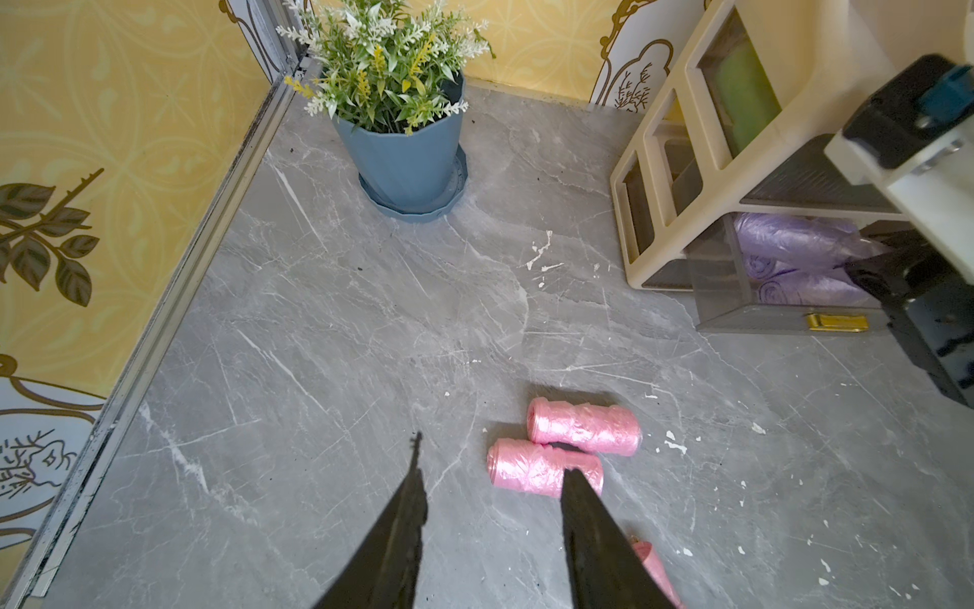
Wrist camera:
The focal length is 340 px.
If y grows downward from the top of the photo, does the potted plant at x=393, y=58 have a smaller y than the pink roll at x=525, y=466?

Yes.

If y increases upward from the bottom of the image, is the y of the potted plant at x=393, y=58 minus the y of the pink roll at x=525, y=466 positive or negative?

Positive.

